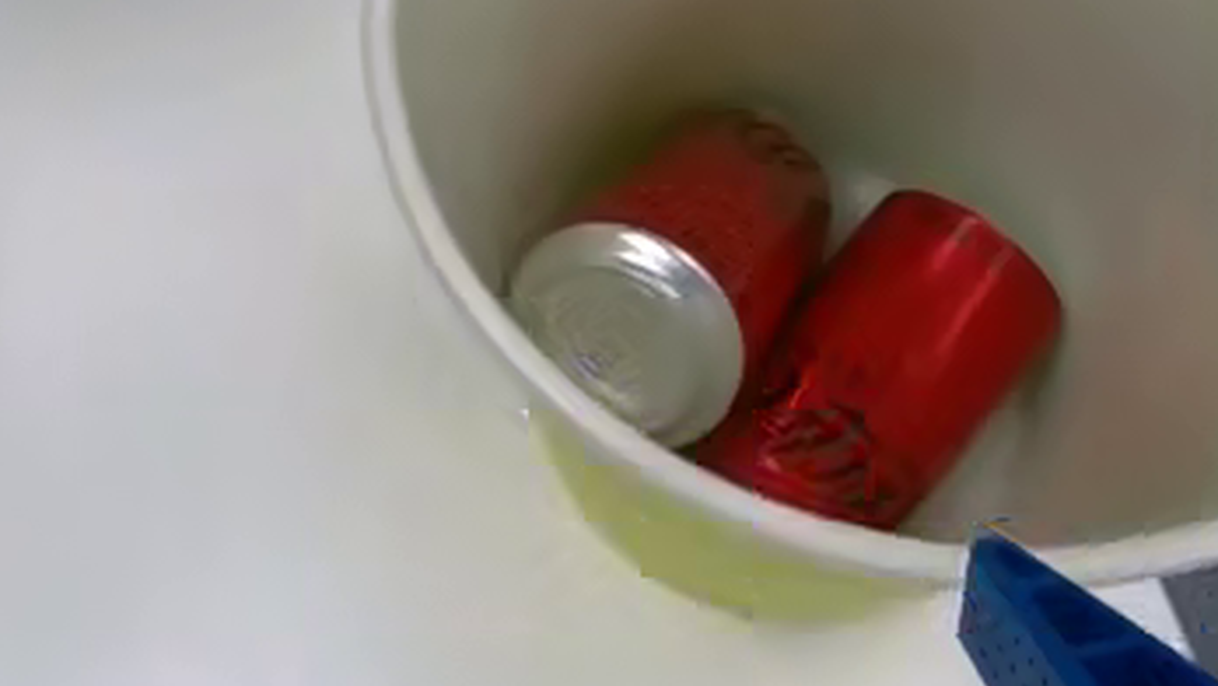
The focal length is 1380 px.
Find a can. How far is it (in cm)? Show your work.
Pixel: (918, 330)
Edges: (799, 308), (968, 439)
Size in pixels = √((968 - 799)² + (439 - 308)²) = 214 px
True size ≈ 5.8 cm
Distance from the camera = focal length · true size / size in pixels = 1380 · 5.8 / 214 = 37.4 cm
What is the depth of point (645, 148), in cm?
43.3
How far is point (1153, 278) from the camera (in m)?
0.35
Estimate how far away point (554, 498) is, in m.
0.46
